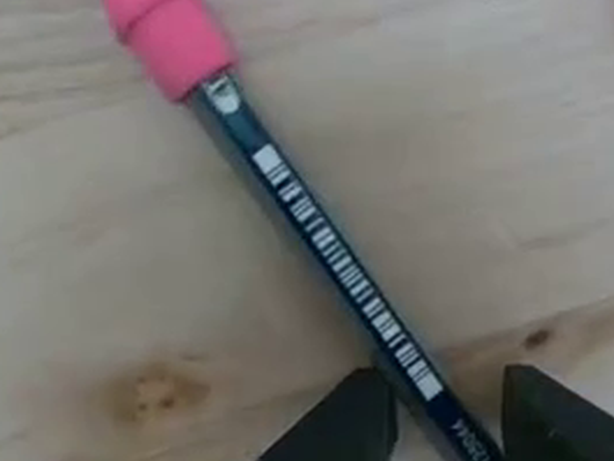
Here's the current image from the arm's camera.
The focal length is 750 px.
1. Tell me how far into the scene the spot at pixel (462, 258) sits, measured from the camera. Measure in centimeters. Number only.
10.6
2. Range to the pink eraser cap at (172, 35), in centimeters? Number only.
10.0
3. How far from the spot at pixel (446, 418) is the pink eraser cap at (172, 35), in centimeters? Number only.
6.3
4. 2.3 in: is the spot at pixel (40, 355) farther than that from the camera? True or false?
true
